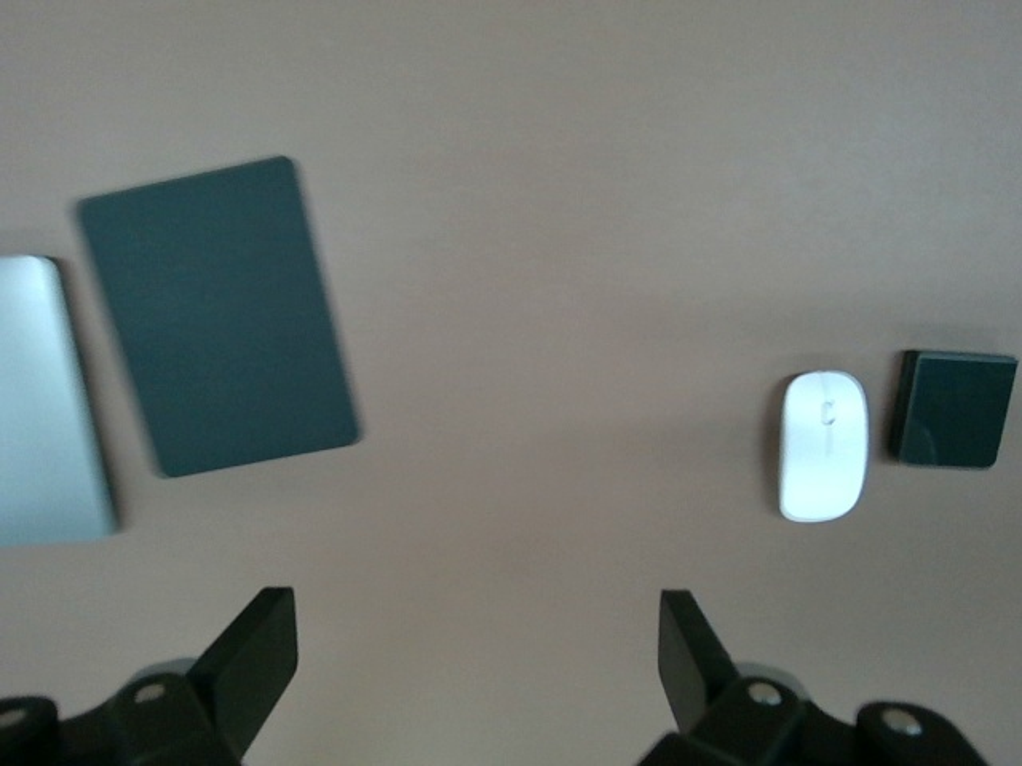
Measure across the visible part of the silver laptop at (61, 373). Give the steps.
Physical span ≈ 20.5 cm
Edges: (61, 268), (61, 541)
Apparent span = 541 - 268 = 273 px
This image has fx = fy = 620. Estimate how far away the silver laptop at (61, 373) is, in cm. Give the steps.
Distance = focal length * physical span / apparent span = 620 * 20.5 / 273 = 46.6 cm
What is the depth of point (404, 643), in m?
0.489
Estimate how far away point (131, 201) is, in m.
0.422
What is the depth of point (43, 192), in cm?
42.2
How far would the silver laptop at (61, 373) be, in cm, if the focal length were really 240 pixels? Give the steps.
Distance = focal length * physical span / apparent span = 240 * 20.5 / 273 = 18.0 cm
